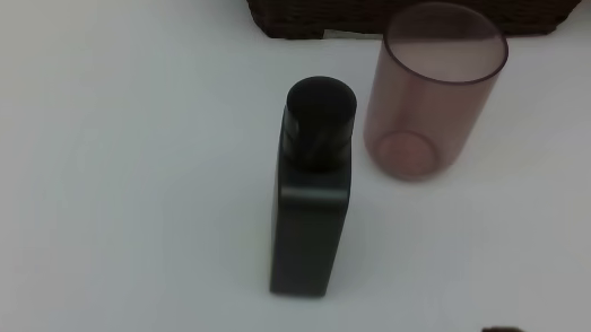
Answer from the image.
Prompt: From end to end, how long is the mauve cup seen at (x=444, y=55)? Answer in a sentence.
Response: It measures roughly 10.7 centimeters.

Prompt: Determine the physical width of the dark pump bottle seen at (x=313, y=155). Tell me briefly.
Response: Something like 3.4 centimeters.

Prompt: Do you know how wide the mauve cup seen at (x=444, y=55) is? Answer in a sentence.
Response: I'd estimate 6.3 centimeters.

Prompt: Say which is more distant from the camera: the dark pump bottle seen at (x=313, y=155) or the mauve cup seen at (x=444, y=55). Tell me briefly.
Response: Farther: the mauve cup

